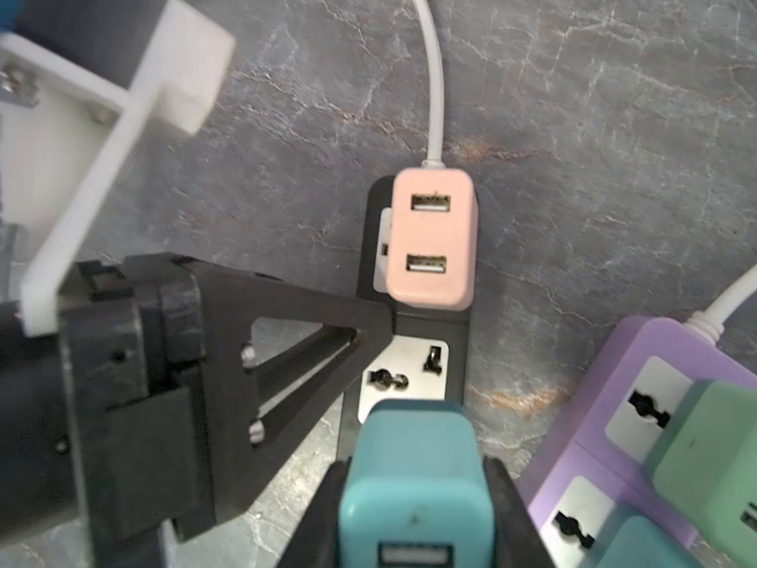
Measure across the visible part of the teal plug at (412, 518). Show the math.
True size ~ 2.6 cm
Opposite edges: (338, 518), (495, 519)
Size in the image = sqrt((495 - 338)**2 + (519 - 518)**2) = 157 px
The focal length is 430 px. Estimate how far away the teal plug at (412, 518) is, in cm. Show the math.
Depth = focal length * true size / size in the image = 430 * 2.6 / 157 = 7.1 cm
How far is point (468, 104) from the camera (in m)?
0.22
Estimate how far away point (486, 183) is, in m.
0.21
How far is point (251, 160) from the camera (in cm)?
23.8
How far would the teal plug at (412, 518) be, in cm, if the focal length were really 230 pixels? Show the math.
Depth = focal length * true size / size in the image = 230 * 2.6 / 157 = 3.8 cm
